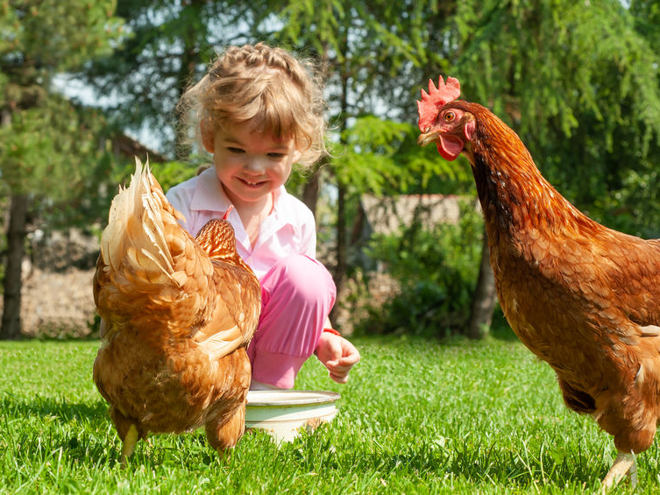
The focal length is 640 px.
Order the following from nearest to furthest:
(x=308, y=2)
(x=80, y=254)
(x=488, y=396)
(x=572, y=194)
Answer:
(x=488, y=396), (x=308, y=2), (x=572, y=194), (x=80, y=254)

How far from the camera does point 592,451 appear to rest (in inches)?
105

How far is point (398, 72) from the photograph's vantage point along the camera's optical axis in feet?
32.3

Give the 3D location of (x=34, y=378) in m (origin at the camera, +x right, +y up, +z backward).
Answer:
(-2.21, -0.98, -4.73)

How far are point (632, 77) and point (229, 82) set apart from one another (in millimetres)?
6351

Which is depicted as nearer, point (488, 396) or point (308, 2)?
point (488, 396)

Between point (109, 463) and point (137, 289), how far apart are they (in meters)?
0.74

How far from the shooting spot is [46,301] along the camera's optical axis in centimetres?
1208

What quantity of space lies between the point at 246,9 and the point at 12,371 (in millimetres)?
6988

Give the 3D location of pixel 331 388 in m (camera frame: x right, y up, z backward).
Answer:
(0.01, -0.97, -4.40)

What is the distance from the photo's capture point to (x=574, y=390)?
2.40 metres

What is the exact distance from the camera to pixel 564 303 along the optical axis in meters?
2.17

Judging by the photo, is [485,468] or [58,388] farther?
[58,388]

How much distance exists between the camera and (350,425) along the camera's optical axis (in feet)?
10.3

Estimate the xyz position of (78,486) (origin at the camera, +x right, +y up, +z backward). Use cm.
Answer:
(-75, -72, -190)

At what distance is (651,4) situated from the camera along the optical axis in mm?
9557

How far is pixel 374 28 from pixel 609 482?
280 inches

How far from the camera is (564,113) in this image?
24.7 ft

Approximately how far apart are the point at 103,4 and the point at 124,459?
9.47 meters

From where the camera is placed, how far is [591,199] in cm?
1071

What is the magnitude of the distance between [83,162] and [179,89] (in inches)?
83.6

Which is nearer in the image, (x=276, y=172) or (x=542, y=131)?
(x=276, y=172)

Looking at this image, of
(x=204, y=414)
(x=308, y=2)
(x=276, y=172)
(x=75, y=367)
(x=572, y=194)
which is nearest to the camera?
(x=204, y=414)
